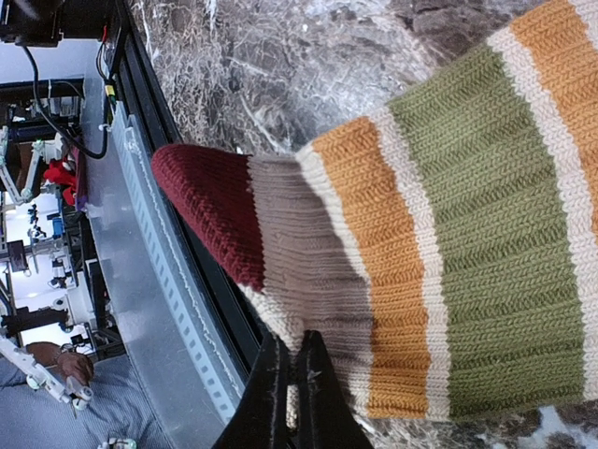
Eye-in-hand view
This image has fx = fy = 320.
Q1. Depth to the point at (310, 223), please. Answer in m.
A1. 0.093 metres

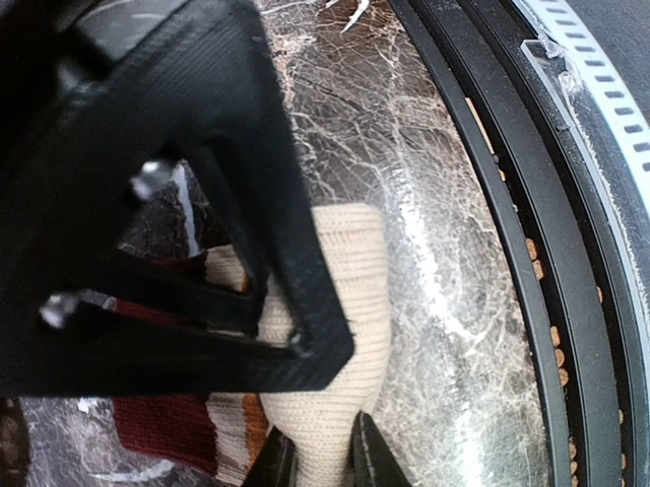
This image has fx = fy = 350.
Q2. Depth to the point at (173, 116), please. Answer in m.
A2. 0.043 metres

